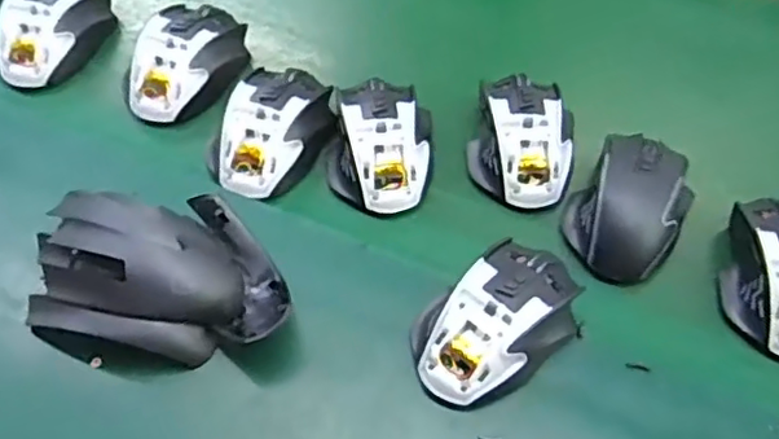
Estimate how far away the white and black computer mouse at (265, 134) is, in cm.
52.7
